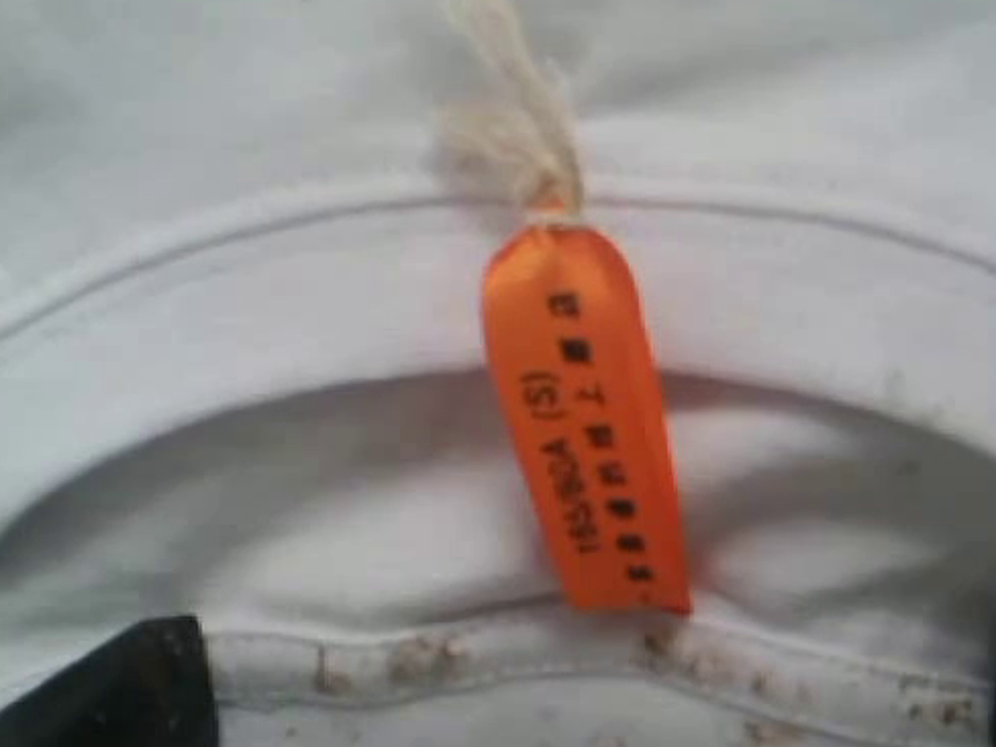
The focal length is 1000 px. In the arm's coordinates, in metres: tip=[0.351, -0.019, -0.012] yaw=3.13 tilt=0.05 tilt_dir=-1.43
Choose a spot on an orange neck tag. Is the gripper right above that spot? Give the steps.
Orange neck tag: pixel (570, 362)
Spot straight below the gripper: (606, 664)
Gap right in the picture ≈ -0.003 m
Gap up in the picture ≈ 0.042 m
Picture right, in the arm's axes = (cos(yaw), sin(yaw)) = (cos(3.13), sin(3.13)) = (-1.000, 0.012)
Picture up, in the arm's axes = (-sin(yaw), cos(yaw)) = (-0.012, -1.000)
Move = gap right × picture right + gap up × picture up = -0.003 × (-1.000, 0.012) + 0.042 × (-0.012, -1.000) = (0.002, -0.042) m
Goal = tip + move = (0.351, -0.019) + (0.002, -0.042) = (0.353, -0.061) m
Length of the move = √(0.002² + (-0.042)²) = 0.042 m
Lined up (within 0.02 m)? 0.042 ≥ 0.02, so no
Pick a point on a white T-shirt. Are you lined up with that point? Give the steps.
White T-shirt: pixel (925, 213)
Spot straight below the gripper: (606, 664)
Gap right in the picture ≈ 0.031 m
Gap up in the picture ≈ 0.056 m
Picture right, in the arm's axes = (cos(yaw), sin(yaw)) = (cos(3.13), sin(3.13)) = (-1.000, 0.012)
Picture up, in the arm's axes = (-sin(yaw), cos(yaw)) = (-0.012, -1.000)
Move = gap right × picture right + gap up × picture up = 0.031 × (-1.000, 0.012) + 0.056 × (-0.012, -1.000) = (-0.032, -0.056) m
Goal = tip + move = (0.351, -0.019) + (-0.032, -0.056) = (0.319, -0.075) m
Length of the move = √((-0.032)² + (-0.056)²) = 0.064 m
Lined up (within 0.02 m)? 0.064 ≥ 0.02, so no
